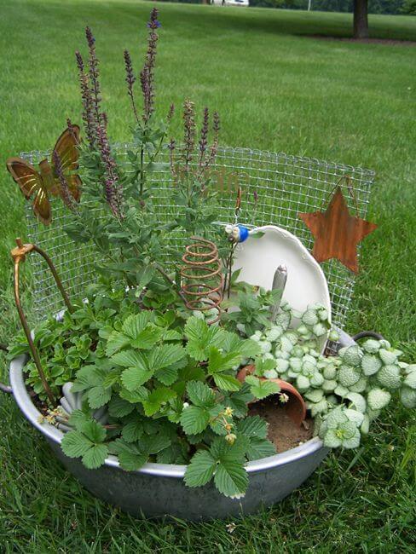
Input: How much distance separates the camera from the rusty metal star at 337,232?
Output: About 143.1 cm
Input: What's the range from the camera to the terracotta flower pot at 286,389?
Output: About 125.5 cm
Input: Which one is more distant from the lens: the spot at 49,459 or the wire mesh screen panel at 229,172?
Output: The wire mesh screen panel at 229,172
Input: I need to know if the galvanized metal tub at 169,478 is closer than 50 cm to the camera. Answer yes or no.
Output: No
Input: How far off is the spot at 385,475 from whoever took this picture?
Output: About 136.7 cm
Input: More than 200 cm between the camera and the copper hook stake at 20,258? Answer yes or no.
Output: No
